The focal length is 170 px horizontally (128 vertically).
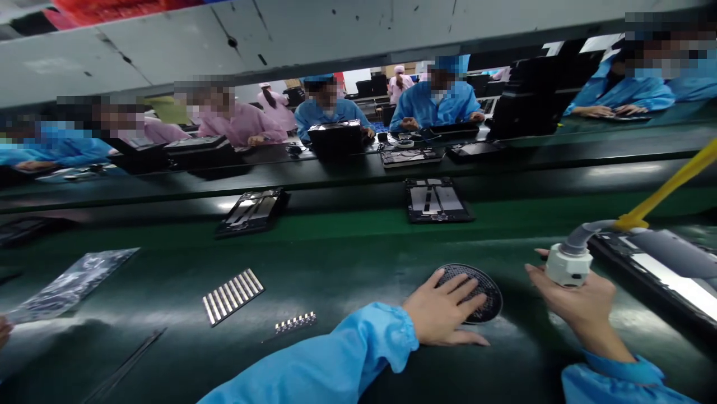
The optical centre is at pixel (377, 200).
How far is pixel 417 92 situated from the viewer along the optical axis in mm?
1036

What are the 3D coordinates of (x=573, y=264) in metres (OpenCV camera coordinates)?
(0.206, 0.089, 0.183)

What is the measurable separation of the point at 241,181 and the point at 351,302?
91.4cm

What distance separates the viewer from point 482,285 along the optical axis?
318 mm

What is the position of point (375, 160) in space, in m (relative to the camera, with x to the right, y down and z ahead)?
(-0.018, -0.280, 0.925)

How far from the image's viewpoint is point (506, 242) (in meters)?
0.390

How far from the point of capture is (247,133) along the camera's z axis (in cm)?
119.3

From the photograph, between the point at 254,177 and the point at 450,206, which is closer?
the point at 450,206

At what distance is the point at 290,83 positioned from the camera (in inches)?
169.63

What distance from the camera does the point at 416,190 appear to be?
55.5 cm

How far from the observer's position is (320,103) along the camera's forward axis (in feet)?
3.168

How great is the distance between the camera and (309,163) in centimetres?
104.7

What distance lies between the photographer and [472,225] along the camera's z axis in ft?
1.457

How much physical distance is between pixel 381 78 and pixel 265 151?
3.221 metres

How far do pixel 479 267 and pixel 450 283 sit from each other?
0.305ft

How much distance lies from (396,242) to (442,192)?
0.253 m

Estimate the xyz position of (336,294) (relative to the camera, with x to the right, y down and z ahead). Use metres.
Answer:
(-0.082, 0.245, 0.342)

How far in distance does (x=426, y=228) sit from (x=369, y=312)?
274mm

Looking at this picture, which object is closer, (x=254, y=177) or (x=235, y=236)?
(x=235, y=236)

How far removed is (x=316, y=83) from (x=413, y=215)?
3.127 feet
